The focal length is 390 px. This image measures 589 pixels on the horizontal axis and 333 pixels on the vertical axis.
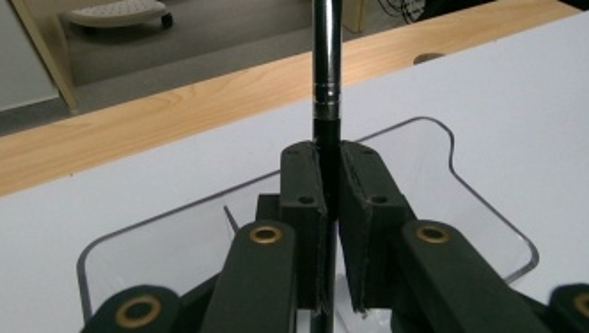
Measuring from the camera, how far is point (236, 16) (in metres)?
1.753

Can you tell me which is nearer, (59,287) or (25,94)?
(59,287)

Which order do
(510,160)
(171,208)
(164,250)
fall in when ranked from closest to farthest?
(164,250), (171,208), (510,160)

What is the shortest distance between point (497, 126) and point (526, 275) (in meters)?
0.128

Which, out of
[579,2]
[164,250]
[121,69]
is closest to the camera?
[164,250]

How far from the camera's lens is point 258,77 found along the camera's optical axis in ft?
1.245

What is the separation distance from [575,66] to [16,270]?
0.466 meters

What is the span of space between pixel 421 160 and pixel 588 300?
99 millimetres

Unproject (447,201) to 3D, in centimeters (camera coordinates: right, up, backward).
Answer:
(5.9, -1.3, -15.0)

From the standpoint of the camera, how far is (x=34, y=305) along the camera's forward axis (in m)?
0.202

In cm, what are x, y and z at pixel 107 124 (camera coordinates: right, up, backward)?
(-16.3, 3.6, -33.0)

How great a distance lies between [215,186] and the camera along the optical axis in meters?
0.257

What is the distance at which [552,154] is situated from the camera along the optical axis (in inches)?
10.90

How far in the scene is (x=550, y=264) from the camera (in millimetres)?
217

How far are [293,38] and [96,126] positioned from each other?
1395 millimetres

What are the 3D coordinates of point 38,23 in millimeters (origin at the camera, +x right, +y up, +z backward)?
(-781, 435, -1133)

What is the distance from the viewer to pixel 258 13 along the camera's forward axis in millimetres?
1781

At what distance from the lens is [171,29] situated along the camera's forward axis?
1.676 metres

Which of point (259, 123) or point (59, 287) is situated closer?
point (59, 287)

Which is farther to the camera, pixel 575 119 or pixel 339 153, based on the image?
pixel 575 119

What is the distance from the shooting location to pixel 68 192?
25.3cm

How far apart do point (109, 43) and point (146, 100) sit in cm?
148.1

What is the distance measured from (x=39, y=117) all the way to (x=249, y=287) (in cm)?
146.1
